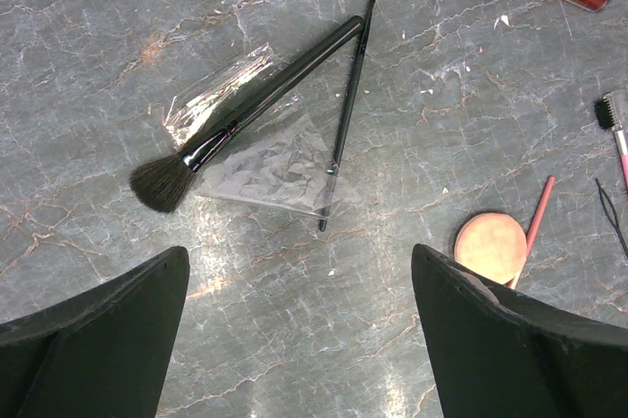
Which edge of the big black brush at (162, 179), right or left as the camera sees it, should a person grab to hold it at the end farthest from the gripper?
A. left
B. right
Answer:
A.
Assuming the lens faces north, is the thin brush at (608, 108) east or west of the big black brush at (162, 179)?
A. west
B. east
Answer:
B.
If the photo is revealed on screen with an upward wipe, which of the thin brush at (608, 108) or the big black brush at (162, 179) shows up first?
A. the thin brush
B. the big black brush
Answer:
B.
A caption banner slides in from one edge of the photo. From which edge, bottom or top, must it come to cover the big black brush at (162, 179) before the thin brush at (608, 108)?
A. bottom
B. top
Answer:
A.
